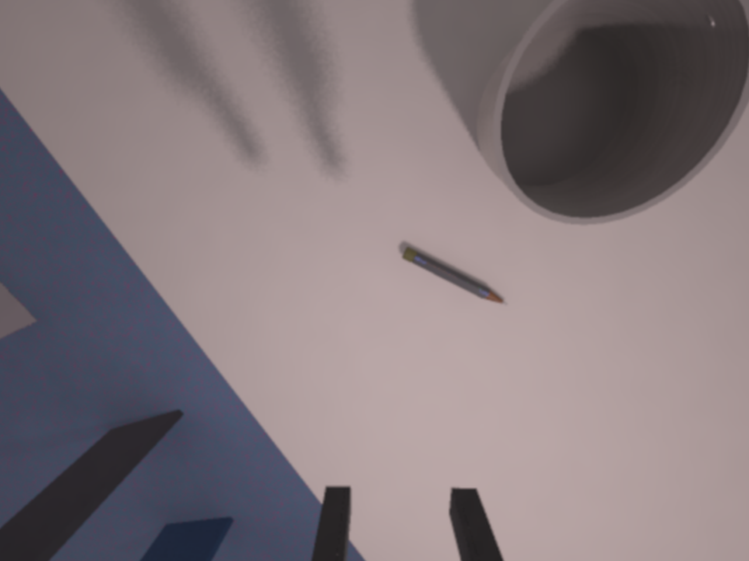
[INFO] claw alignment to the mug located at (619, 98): Right by 0.135 m; up by 0.170 m
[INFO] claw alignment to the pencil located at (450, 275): Right by 0.050 m; up by 0.060 m
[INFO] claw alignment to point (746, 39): Right by 0.118 m; up by 0.160 m
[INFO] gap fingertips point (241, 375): 0.302 m
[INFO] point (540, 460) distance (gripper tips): 0.299 m
